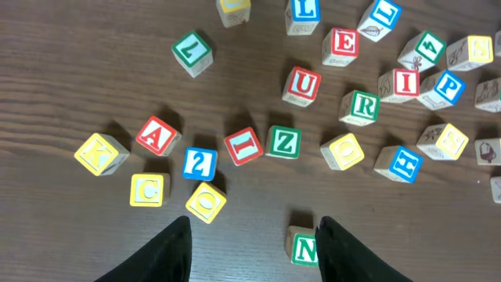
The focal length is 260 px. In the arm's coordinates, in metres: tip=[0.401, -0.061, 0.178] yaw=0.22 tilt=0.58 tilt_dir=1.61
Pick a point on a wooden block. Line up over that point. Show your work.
Wooden block: pixel (206, 203)
Where the gripper would land: (231, 190)
Offset right in the image ≈ -0.025 m
Offset up in the image ≈ -0.010 m
Image right, in the arm's axes = (cos(yaw), sin(yaw)) = (cos(0.22), sin(0.22)) = (0.976, 0.218)
Image up, in the arm's axes = (-sin(yaw), cos(yaw)) = (-0.218, 0.976)
Move = offset right × image right + offset up × image up = -0.025 × (0.976, 0.218) + (-0.010) × (-0.218, 0.976) = (-0.022, -0.015) m
Goal = tip + move = (0.401, -0.061) + (-0.022, -0.015) = (0.379, -0.076) m
Length of the move = √((-0.022)² + (-0.015)²) = 0.027 m
Lined up to begin with (within 0.02 m)? 0.027 ≥ 0.02, so no
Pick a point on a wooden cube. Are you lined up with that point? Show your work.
Wooden cube: pixel (340, 45)
Where the gripper would land: (231, 190)
Offset right in the image ≈ 0.111 m
Offset up in the image ≈ 0.156 m
Image right, in the arm's axes = (cos(yaw), sin(yaw)) = (cos(0.22), sin(0.22)) = (0.976, 0.218)
Image up, in the arm's axes = (-sin(yaw), cos(yaw)) = (-0.218, 0.976)
Move = offset right × image right + offset up × image up = 0.111 × (0.976, 0.218) + 0.156 × (-0.218, 0.976) = (0.074, 0.176) m
Goal = tip + move = (0.401, -0.061) + (0.074, 0.176) = (0.475, 0.115) m
Length of the move = √(0.074² + 0.176²) = 0.191 m
Lined up (within 0.02 m)? 0.191 ≥ 0.02, so no
